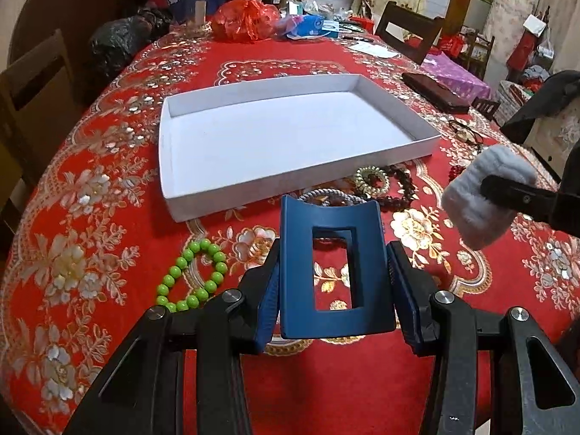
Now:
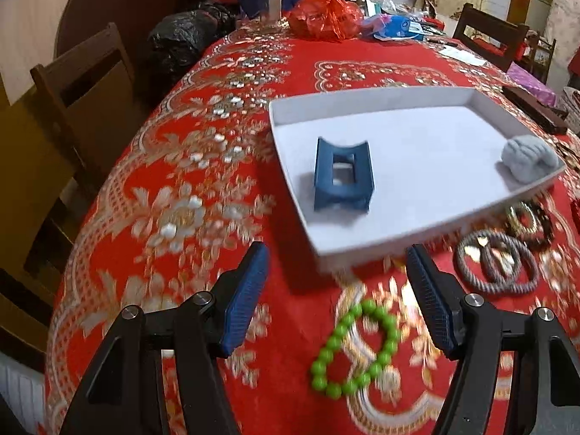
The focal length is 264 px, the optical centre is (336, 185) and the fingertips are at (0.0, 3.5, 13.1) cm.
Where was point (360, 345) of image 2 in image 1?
[196, 275]
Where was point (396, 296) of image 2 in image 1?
[230, 239]
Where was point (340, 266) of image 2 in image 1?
[190, 217]
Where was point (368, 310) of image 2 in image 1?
[203, 248]
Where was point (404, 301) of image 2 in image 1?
[237, 244]
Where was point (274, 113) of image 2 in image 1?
[169, 107]
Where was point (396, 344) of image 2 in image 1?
[222, 275]
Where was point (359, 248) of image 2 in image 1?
[195, 197]
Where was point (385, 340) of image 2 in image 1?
[213, 272]
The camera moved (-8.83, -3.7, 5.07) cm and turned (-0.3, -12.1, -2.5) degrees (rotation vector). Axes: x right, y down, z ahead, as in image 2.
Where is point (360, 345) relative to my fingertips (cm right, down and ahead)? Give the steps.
In image 1: (196, 275)
Lens distortion: too large to triangulate
Depth by eye ≈ 14.6 cm
Right of the camera ≈ 1.6 cm
Down from the camera ≈ 10.3 cm
Offset = (right, down, depth) - fingertips = (1.6, 10.3, 14.6) - (0.0, 3.5, 13.1) = (1.6, 6.8, 1.5) cm
Between the fingers? no
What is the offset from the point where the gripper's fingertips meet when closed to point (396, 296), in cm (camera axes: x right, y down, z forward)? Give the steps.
In image 1: (230, 239)
Lens distortion: too large to triangulate
Depth by eye ≈ 17.2 cm
Right of the camera ≈ 4.3 cm
Down from the camera ≈ 7.8 cm
Offset = (right, down, depth) - fingertips = (4.3, 7.8, 17.2) - (0.0, 3.5, 13.1) = (4.3, 4.3, 4.1) cm
Between the fingers? no
